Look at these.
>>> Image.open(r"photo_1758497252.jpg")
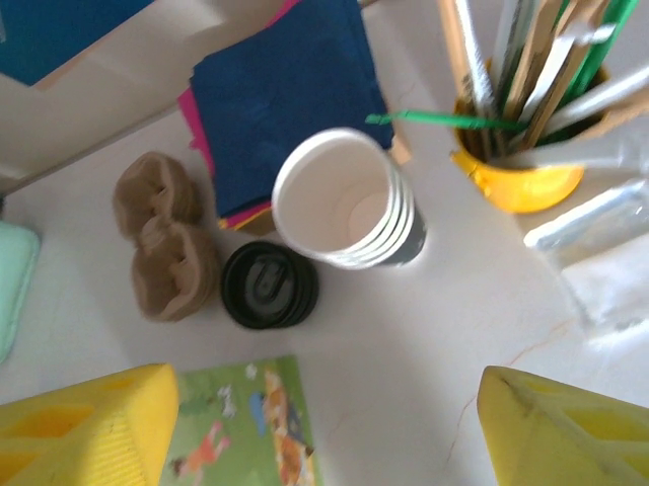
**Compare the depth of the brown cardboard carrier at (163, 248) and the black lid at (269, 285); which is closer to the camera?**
The black lid

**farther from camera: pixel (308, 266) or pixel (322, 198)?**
Pixel (308, 266)

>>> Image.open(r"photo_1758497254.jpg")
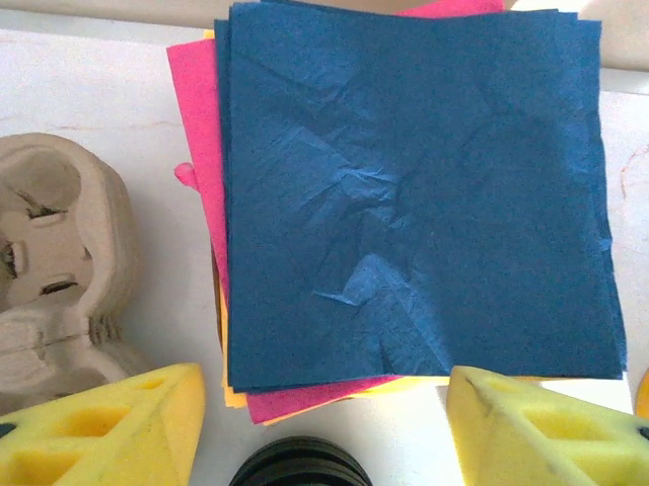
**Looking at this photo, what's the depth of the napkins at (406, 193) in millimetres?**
210 mm

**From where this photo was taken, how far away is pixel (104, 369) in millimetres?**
185 mm

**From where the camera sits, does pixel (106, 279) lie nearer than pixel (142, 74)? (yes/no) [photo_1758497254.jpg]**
Yes

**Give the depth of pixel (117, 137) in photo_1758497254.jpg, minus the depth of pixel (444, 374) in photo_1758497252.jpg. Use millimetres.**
-88 mm

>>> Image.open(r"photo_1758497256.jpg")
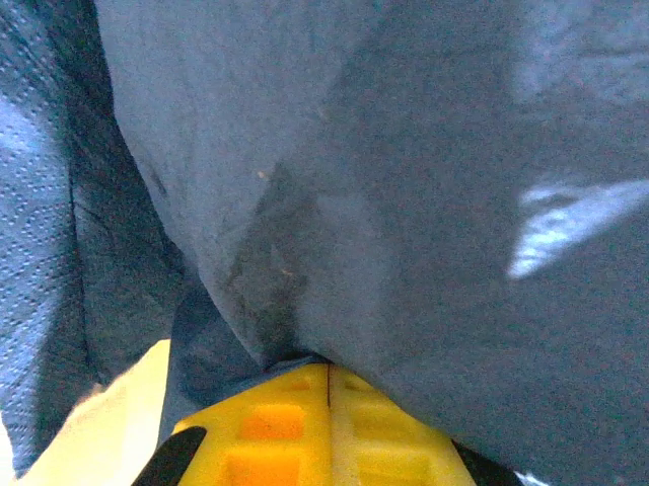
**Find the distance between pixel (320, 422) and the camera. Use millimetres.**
66 mm

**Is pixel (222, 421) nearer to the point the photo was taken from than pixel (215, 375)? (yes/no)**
Yes

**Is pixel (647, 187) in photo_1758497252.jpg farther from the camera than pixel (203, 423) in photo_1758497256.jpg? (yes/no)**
Yes

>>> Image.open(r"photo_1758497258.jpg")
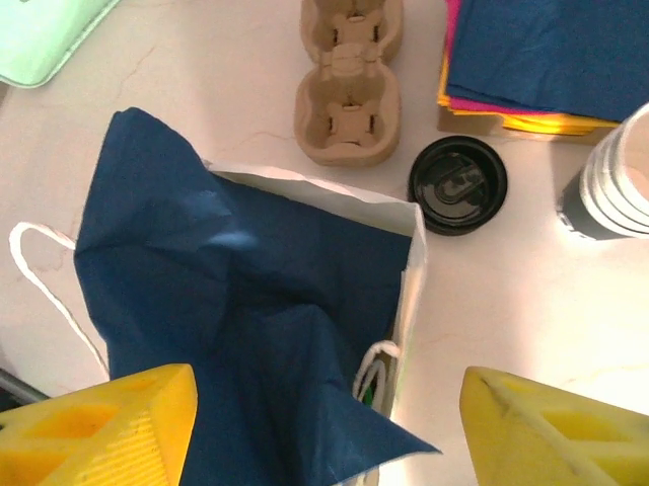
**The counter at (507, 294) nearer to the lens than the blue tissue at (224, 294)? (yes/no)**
No

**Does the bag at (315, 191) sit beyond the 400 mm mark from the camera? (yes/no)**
No

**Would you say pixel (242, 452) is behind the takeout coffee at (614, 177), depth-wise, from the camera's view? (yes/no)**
No

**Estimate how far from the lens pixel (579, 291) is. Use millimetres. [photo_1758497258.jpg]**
389 mm

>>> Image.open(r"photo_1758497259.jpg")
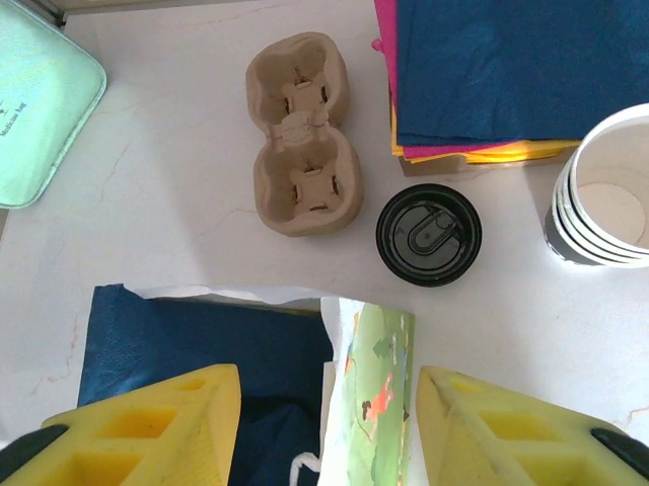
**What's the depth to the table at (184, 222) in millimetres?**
512 mm

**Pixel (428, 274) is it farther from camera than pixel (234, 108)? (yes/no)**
No

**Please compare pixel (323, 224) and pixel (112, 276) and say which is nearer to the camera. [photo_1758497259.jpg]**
Pixel (323, 224)

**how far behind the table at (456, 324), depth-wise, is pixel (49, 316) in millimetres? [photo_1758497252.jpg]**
293 mm

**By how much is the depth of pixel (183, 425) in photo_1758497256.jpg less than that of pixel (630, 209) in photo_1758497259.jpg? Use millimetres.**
251 mm

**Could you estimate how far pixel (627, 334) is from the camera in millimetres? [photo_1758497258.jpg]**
375 mm

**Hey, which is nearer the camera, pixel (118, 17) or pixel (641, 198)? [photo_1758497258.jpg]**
Pixel (641, 198)

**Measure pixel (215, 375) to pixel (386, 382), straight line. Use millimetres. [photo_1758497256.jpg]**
70 mm

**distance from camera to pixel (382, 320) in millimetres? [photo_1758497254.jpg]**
201 mm

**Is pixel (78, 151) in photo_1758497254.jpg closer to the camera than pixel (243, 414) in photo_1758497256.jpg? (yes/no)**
No

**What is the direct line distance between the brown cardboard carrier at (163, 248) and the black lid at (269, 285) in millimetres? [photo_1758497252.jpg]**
157 mm

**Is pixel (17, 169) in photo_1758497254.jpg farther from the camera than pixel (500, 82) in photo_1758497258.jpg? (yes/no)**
No

